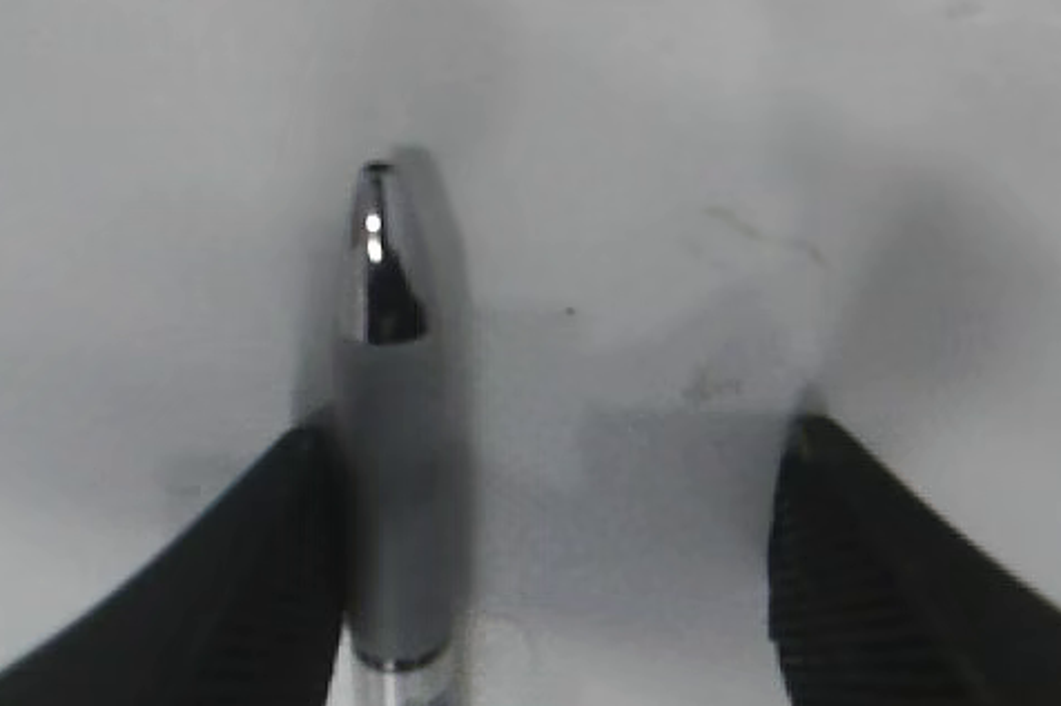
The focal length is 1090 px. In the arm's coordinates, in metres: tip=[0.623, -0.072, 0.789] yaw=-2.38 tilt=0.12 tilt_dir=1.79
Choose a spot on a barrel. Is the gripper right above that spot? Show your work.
Barrel: at (395, 475)
Spot straight below the gripper: (551, 458)
Offset right in the picture: about -0.016 m
Offset up in the picture: about 0.004 m
Picture right, in the arm's axes = (cos(yaw), sin(yaw)) = (cos(-2.38), sin(-2.38)) = (-0.724, -0.690)
Picture up, in the arm's axes = (-sin(yaw), cos(yaw)) = (0.690, -0.724)
Move = offset right * picture right + offset up * picture up = -0.016 * (-0.724, -0.690) + 0.004 * (0.690, -0.724) = (0.014, 0.008) m
New position = tip + move = (0.623, -0.072) + (0.014, 0.008) = (0.637, -0.064) m
Distance to move = sqrt(0.014^2 + 0.008^2) = 0.016 m
Lined up (within 0.02 m)? 0.016 < 0.02, so yes
